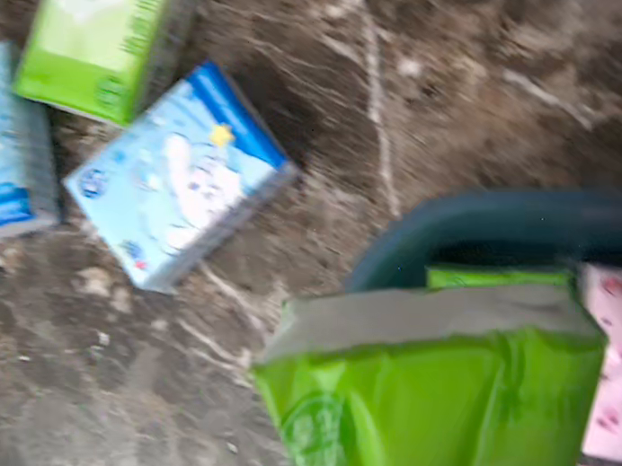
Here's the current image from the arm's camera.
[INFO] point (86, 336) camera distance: 11.2 in
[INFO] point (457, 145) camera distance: 9.6 in
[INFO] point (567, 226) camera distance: 7.2 in
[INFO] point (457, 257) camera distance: 8.5 in
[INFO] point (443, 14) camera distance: 9.8 in
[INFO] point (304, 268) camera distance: 10.2 in
